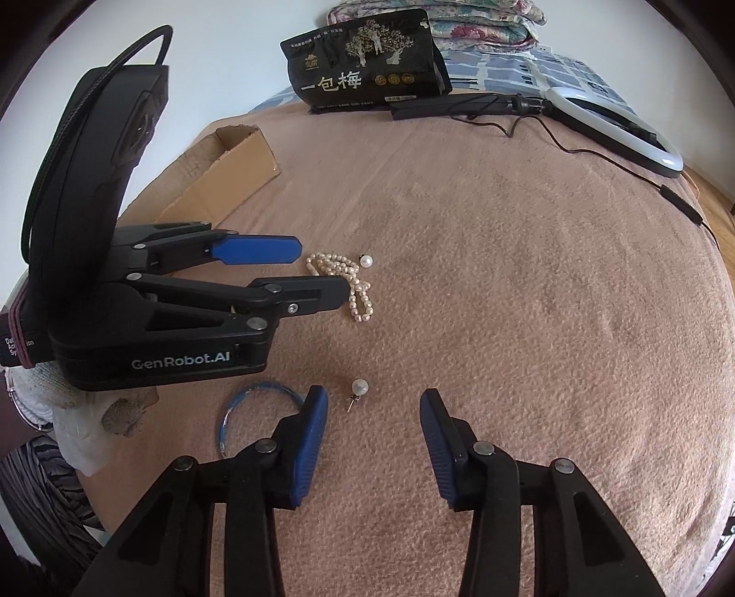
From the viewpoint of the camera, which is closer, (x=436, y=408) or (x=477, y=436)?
(x=436, y=408)

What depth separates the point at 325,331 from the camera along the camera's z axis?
173 millimetres

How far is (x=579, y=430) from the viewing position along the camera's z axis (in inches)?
4.35

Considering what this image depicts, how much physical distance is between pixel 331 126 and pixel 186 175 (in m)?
0.229

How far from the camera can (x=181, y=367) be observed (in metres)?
0.073

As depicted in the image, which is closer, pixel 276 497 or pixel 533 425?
pixel 276 497

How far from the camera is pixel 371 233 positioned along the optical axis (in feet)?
0.671

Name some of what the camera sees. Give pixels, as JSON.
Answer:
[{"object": "blue bangle", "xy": [257, 408]}, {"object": "necklace", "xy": [350, 275]}, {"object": "folded quilt", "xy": [468, 25]}]

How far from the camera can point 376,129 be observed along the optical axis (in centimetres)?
29.4

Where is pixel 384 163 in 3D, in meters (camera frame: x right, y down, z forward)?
(0.015, -0.152, 0.249)

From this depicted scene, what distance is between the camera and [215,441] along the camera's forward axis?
15.4cm

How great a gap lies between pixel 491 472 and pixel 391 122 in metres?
0.374

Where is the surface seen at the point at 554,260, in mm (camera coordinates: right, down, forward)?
(125, -40, 159)

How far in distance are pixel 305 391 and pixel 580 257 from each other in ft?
0.667

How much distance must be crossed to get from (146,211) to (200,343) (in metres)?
0.392

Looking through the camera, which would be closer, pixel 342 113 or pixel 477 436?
pixel 477 436

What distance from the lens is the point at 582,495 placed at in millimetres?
49

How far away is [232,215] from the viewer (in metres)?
0.269
